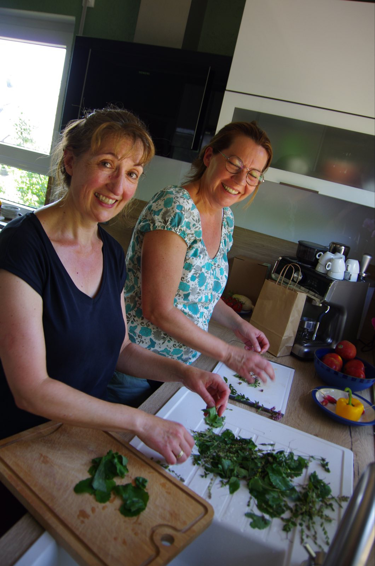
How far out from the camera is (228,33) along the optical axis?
2418 mm

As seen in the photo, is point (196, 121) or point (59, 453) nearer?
point (59, 453)

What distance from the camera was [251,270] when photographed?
2.24m

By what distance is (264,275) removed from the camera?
2215mm

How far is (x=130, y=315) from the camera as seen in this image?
1.33 metres

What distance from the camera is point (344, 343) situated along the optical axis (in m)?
1.48

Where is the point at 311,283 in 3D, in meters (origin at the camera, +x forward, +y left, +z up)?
(1.76, -0.53, 0.00)

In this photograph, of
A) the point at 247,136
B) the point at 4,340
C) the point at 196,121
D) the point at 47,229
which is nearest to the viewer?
the point at 4,340

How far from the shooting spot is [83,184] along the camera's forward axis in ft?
3.03

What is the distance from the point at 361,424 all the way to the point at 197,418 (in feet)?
1.54

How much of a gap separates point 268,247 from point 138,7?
174 cm

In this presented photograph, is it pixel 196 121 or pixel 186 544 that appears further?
pixel 196 121

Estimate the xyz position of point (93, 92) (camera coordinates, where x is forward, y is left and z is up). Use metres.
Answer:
(2.28, 0.52, 1.06)

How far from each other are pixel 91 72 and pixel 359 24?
1.35 metres

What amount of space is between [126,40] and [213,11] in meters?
0.62

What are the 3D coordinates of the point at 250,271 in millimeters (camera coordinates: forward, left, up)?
(2244, -344, 61)

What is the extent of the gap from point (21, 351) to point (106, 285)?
0.31 meters

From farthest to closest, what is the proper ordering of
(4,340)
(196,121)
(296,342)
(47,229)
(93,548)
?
(196,121) > (296,342) > (47,229) > (4,340) > (93,548)

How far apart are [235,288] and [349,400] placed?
115 centimetres

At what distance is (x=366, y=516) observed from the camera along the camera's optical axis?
42 cm

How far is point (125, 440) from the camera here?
34.6 inches

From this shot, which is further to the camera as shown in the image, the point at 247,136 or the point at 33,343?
the point at 247,136

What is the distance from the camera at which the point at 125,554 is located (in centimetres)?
61
